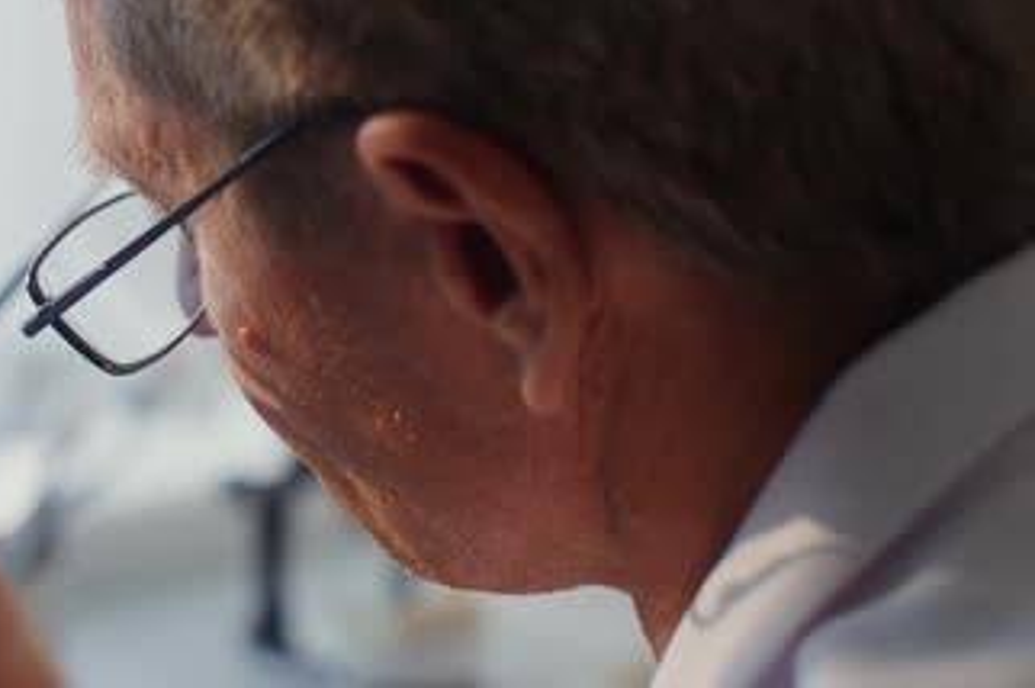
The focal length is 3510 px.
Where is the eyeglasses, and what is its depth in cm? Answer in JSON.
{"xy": [136, 268], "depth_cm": 76.8}
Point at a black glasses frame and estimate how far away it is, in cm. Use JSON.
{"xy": [152, 236], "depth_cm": 66.2}
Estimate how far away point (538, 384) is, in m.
0.64
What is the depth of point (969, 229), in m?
0.63
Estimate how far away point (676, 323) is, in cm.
63.9
